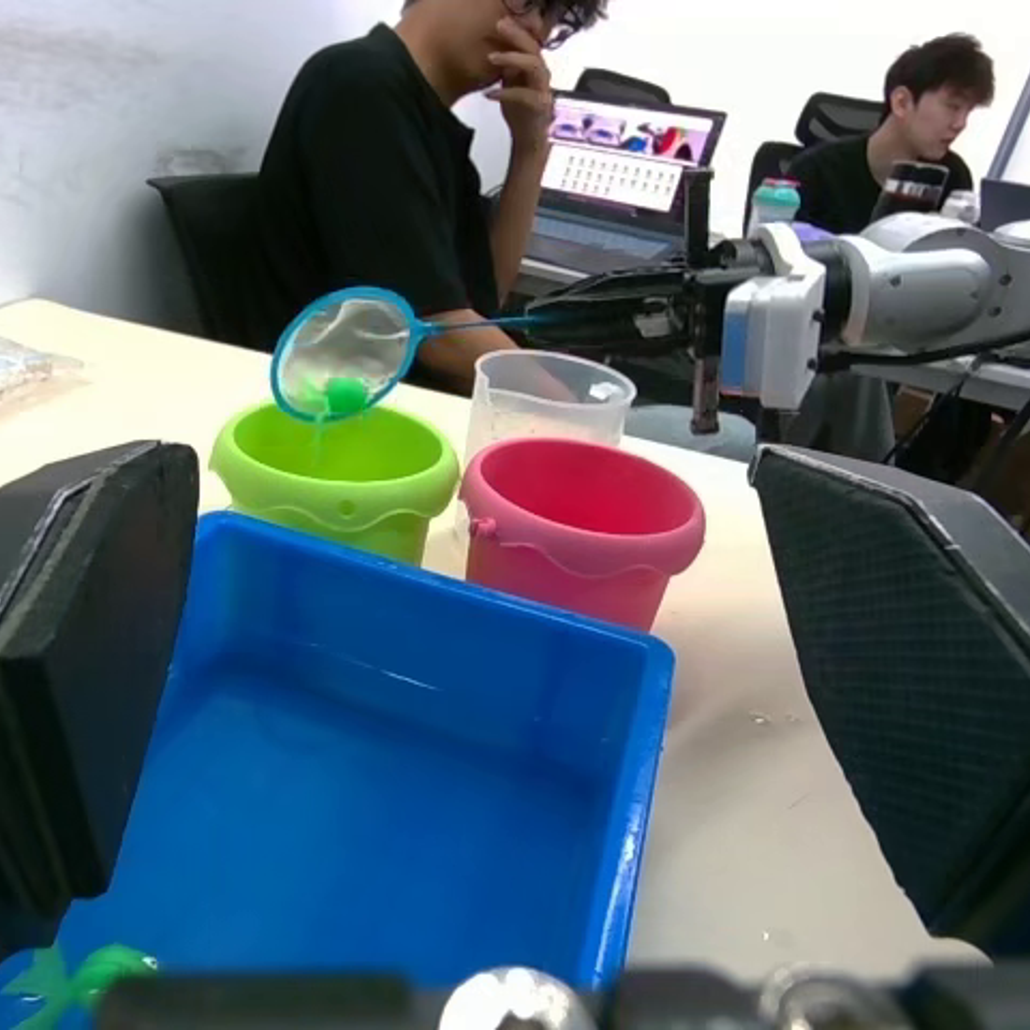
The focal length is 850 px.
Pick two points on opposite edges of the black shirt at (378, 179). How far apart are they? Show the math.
Real size ~ 28.3 cm
Edges: (259, 197), (473, 166)
Apparent size = sqrt((473 - 259)**2 + (197 - 166)**2) = 216 px
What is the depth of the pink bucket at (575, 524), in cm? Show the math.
Real size ~ 10.3 cm
Edges: (462, 492), (693, 558)
Apparent size = sqrt((693 - 462)**2 + (558 - 492)**2) = 240 px
Depth = focal length * real size / apparent size = 850 * 10.3 / 240 = 36.5 cm
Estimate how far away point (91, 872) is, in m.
0.070
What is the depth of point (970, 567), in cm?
6.5
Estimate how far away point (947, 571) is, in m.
0.066
